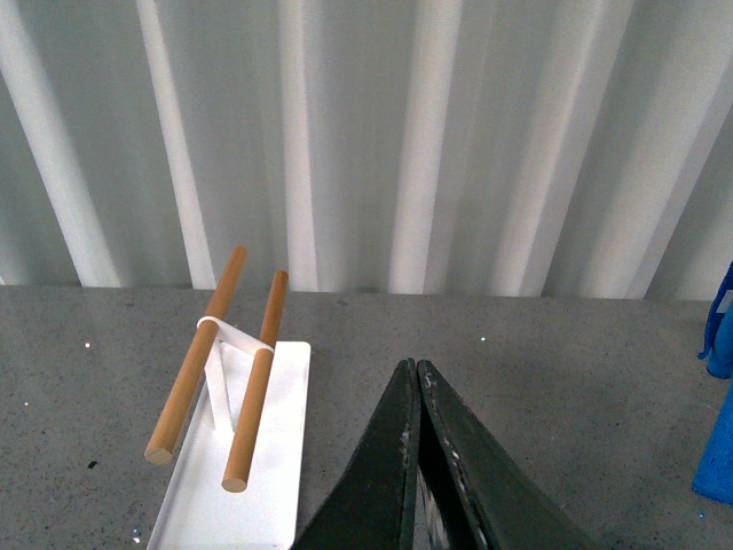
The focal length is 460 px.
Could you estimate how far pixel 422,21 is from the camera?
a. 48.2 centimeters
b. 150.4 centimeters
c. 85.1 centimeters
a. 48.2 centimeters
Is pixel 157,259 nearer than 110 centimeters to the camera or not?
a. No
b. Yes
b. Yes
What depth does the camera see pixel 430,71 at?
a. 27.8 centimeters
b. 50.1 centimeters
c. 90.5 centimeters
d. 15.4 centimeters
b. 50.1 centimeters
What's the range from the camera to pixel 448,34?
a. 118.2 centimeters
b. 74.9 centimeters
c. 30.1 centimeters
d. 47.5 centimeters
d. 47.5 centimeters
